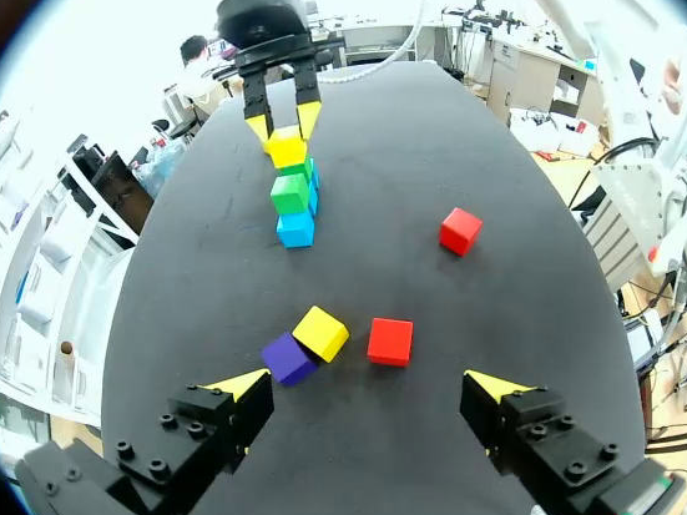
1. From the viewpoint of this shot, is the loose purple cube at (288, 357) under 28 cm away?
yes
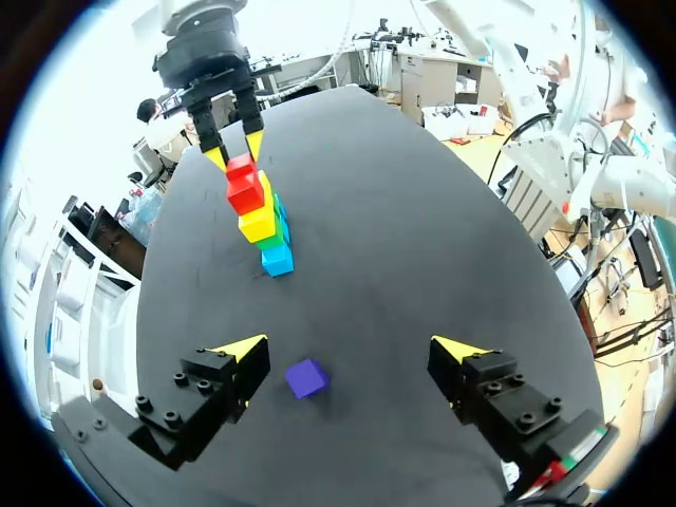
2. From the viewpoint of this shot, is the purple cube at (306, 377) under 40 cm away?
yes
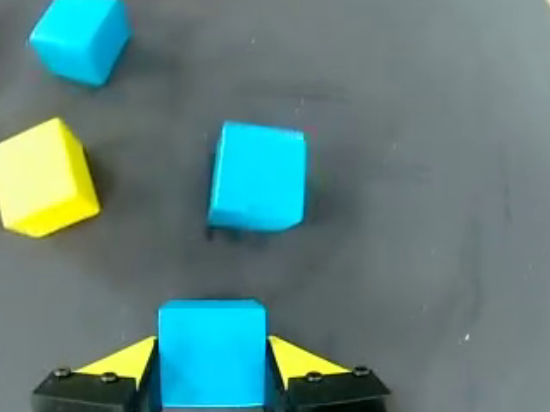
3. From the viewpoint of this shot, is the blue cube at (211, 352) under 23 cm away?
yes
